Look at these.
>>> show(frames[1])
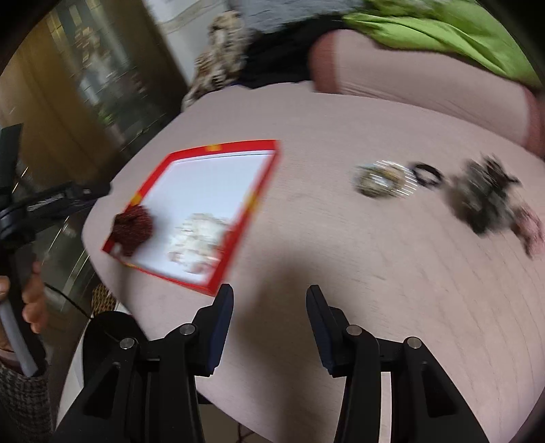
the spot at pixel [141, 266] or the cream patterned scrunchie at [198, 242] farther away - the spot at pixel [141, 266]
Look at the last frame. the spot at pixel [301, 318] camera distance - 0.179 meters
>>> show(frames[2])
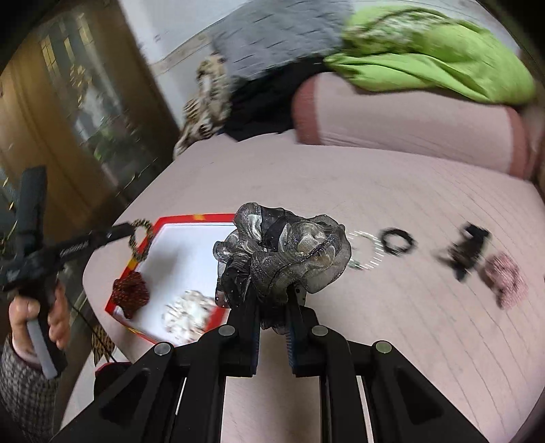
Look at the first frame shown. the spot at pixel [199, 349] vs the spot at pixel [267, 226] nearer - the spot at pixel [199, 349]
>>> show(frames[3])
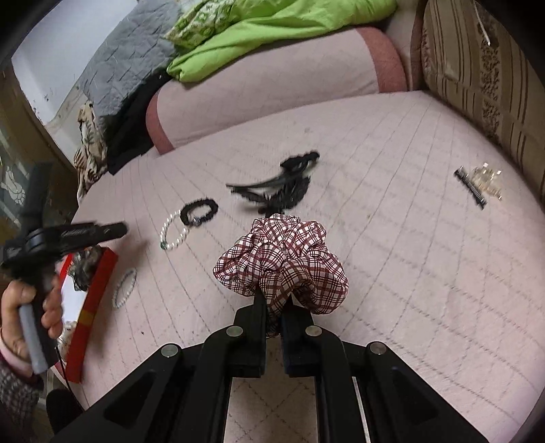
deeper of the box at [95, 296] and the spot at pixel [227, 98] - the spot at pixel [227, 98]
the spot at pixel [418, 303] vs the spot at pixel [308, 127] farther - the spot at pixel [308, 127]
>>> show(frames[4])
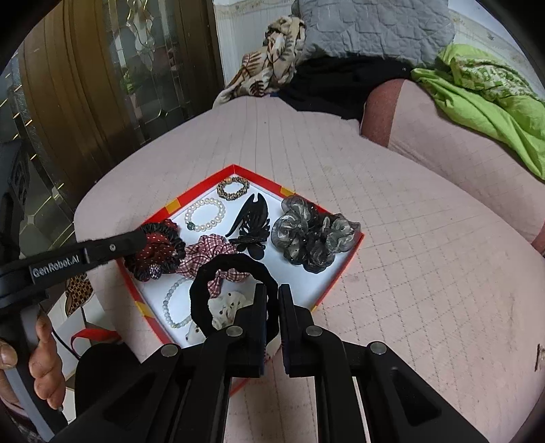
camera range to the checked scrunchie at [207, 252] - 0.243 meters
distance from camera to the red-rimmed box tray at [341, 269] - 0.256 meters
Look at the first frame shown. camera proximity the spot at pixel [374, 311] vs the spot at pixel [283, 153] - the spot at pixel [374, 311]
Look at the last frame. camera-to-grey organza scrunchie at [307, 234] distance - 0.246 meters
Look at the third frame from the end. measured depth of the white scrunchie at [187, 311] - 0.261 meters
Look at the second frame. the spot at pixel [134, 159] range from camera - 0.949 meters
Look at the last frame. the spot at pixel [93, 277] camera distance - 0.273 meters
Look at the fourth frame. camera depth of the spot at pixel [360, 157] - 0.440 meters
